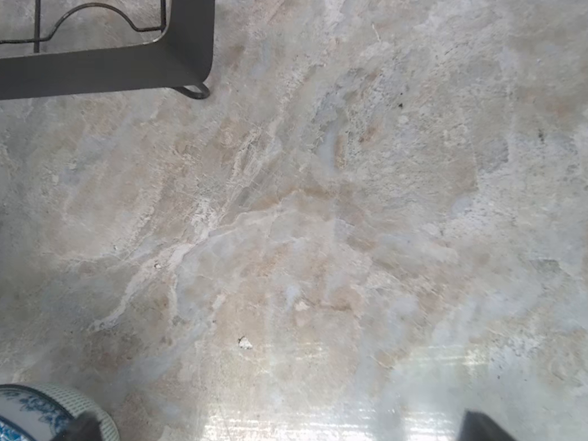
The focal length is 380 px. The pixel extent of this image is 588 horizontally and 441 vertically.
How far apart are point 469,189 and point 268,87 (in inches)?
5.45

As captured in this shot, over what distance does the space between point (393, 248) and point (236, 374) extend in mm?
125

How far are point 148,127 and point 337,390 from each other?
0.670ft

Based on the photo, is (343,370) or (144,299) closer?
(343,370)

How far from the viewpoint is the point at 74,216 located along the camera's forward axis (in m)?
0.266

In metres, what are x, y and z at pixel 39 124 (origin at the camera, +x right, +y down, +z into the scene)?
(-0.187, -0.065, 0.273)

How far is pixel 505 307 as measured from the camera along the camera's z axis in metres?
0.220

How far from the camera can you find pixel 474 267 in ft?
0.732

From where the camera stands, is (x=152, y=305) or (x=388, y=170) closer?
(x=388, y=170)

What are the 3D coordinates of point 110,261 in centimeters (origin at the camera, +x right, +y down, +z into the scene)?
(-12.8, 2.7, 26.0)

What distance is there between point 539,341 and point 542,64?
14.8cm

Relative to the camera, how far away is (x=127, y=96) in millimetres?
262

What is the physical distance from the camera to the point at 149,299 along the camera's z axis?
0.255 m

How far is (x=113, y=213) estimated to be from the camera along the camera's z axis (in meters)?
0.261

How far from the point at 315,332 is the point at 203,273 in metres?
0.082

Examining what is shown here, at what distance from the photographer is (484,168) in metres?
0.224

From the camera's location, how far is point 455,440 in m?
0.223

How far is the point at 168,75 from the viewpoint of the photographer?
210mm

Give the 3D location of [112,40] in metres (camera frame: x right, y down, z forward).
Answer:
(-0.129, -0.119, 0.264)

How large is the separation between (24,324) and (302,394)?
20.4cm
